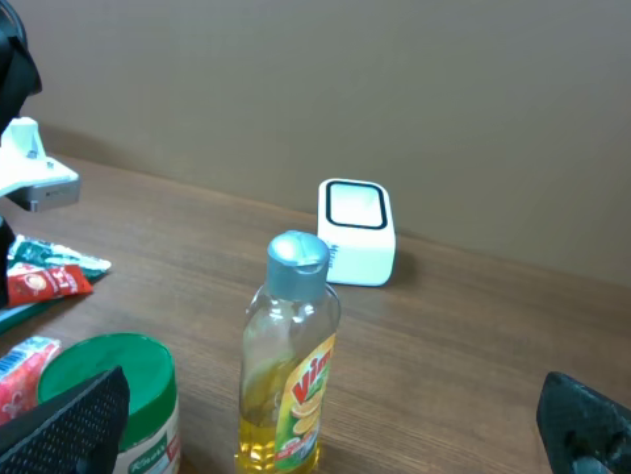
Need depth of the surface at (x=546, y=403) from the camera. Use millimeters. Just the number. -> 90
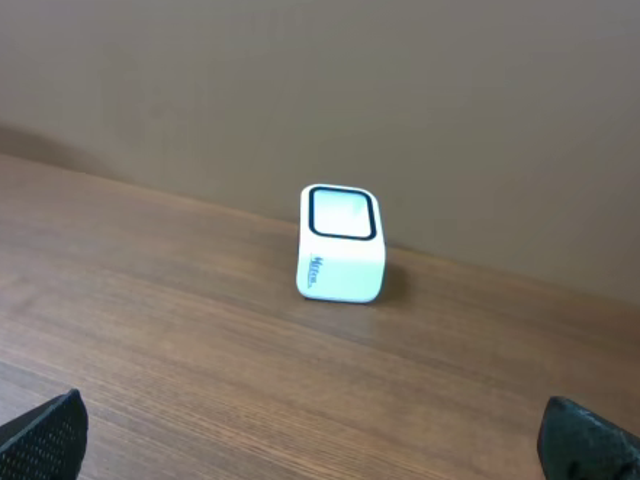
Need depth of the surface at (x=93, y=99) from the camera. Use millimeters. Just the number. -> 687
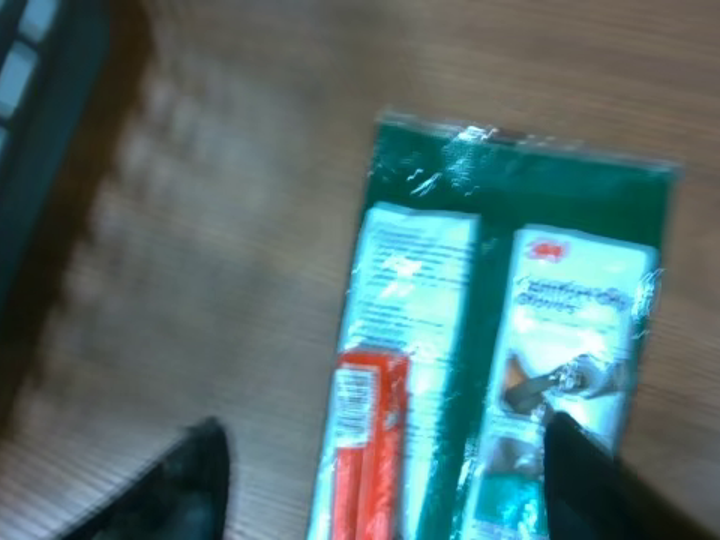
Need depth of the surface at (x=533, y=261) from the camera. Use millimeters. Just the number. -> 213
